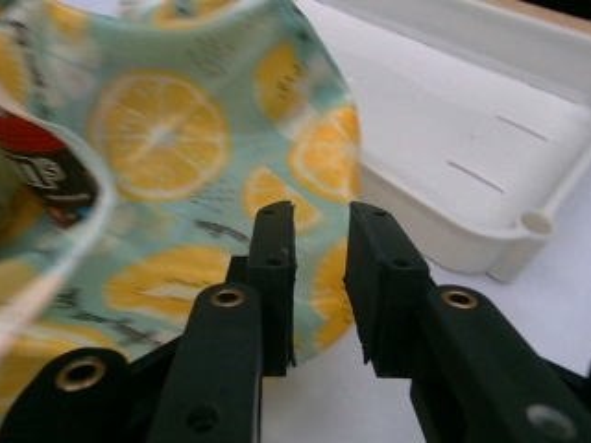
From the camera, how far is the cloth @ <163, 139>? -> 6.3 in.
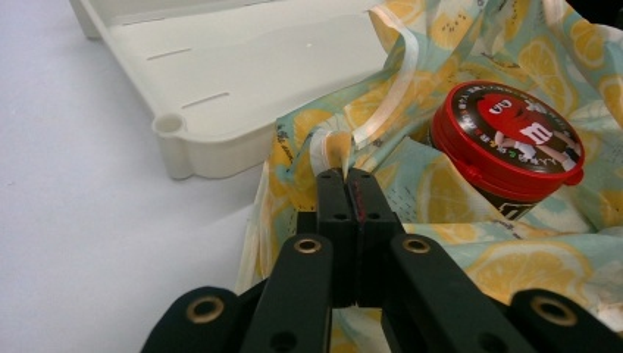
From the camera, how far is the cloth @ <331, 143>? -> 4.9 in.
